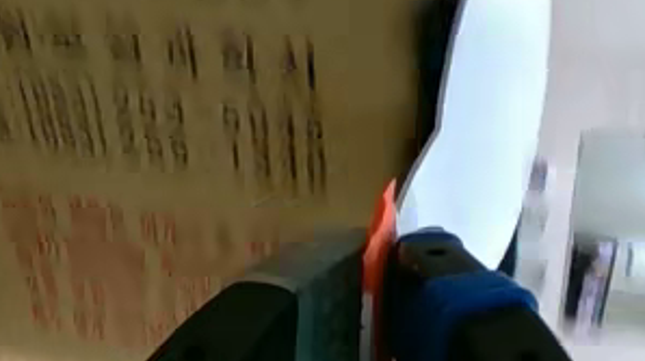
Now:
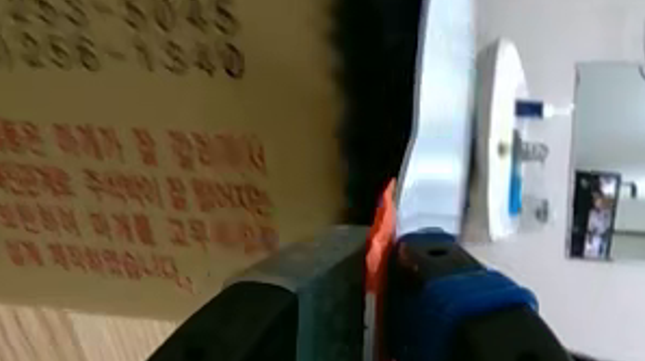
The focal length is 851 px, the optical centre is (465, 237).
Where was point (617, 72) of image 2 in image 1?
[622, 141]
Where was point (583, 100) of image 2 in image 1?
[586, 167]
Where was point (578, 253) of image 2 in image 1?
[572, 318]
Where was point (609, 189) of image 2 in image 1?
[606, 251]
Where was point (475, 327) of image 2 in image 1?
on the gripper
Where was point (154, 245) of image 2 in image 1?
hidden
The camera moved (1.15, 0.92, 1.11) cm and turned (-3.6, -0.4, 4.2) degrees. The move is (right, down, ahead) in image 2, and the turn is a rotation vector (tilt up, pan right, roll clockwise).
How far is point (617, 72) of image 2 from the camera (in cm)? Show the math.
In image 1: (622, 141)
Lens distortion: small
With the camera's turn undone = (622, 141) rotated by (3.6, 0.4, -4.2) degrees = (620, 75)
Disparity in x = 620 - 617 = 3 px, too small to triangulate
Depth ≈ 251.8 cm
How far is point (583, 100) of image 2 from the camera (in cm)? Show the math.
In image 1: (586, 167)
Lens distortion: small
With the camera's turn undone = (586, 167) rotated by (3.6, 0.4, -4.2) degrees = (586, 104)
Disparity in y = 104 - 100 = 4 px, too small to triangulate
Depth ≈ 256.1 cm
